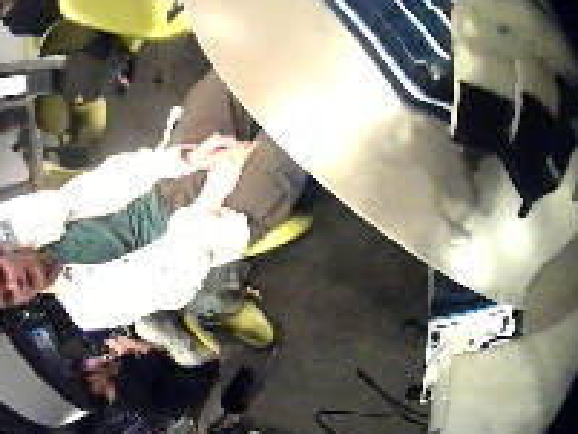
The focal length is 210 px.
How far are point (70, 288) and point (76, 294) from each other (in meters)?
0.023

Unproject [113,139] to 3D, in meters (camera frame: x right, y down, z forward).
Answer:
(-1.792, -0.846, 1.685)

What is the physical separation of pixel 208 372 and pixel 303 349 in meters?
0.666

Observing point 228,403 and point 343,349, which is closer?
point 228,403

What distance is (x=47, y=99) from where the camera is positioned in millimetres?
1000

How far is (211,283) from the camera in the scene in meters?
1.092

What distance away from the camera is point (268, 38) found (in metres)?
0.180

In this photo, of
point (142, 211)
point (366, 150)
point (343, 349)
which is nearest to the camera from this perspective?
point (366, 150)

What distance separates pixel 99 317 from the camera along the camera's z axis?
0.382 meters

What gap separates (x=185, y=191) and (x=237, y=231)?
203 millimetres

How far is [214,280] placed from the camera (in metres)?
1.100

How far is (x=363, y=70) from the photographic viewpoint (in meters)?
0.162

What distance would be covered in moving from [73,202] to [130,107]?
61.77 inches

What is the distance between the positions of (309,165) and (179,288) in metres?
0.443

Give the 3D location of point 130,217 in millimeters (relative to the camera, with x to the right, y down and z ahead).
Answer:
(-431, 2, 488)

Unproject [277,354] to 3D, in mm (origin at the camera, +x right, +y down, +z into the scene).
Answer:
(-36, 1037, 1475)

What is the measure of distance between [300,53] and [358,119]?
83 millimetres

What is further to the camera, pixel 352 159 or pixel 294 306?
pixel 294 306

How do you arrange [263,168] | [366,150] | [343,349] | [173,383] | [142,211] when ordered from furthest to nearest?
[343,349] → [173,383] → [142,211] → [263,168] → [366,150]

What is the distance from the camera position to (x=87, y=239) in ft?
1.351

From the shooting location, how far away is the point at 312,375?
4.545 feet

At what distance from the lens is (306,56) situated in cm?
17.5

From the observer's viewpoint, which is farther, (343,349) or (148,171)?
(343,349)
